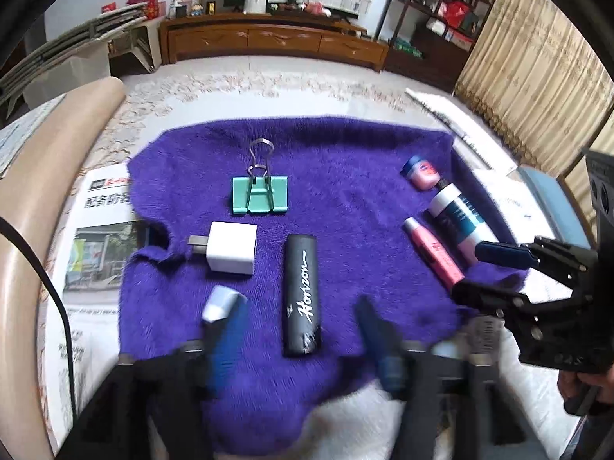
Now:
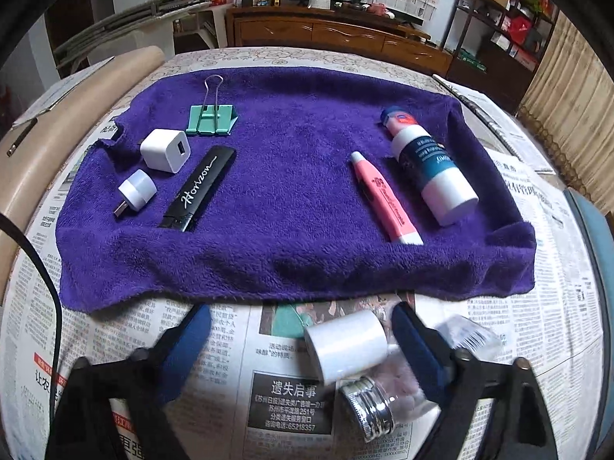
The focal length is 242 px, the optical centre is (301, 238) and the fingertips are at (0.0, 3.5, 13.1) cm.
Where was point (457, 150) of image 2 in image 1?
[462, 187]
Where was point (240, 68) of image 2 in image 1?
[261, 118]
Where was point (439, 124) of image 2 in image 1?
[445, 163]
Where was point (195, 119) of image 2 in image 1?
[242, 195]
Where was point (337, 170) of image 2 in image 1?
[399, 238]
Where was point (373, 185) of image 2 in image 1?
[432, 250]
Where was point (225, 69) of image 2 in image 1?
[247, 121]
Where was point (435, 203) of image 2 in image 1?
[471, 253]
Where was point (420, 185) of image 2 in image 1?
[458, 239]
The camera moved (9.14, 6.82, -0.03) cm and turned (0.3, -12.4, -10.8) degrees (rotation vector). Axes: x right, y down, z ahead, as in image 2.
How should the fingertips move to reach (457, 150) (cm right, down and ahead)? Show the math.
Same point in image 1: (462, 187)
Lens distortion: too large to triangulate
Estimated depth ≈ 19.0 cm
Right of the camera ≈ 15.4 cm
Down from the camera ≈ -8.8 cm
From the fingertips = (right, down, depth) − fingertips = (15.4, -8.8, 19.0) − (0.0, 3.5, 13.1) = (15.4, -12.3, 5.9) cm
Would closing now pinch that exact spot? no
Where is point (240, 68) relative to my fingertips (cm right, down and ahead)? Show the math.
Same point in image 1: (261, 118)
Lens distortion: too large to triangulate
Estimated depth ≈ 19.4 cm
Right of the camera ≈ -6.3 cm
Down from the camera ≈ -17.3 cm
From the fingertips = (right, down, depth) − fingertips = (-6.3, -17.3, 19.4) − (0.0, 3.5, 13.1) = (-6.3, -20.8, 6.3) cm
Would closing now pinch that exact spot? no
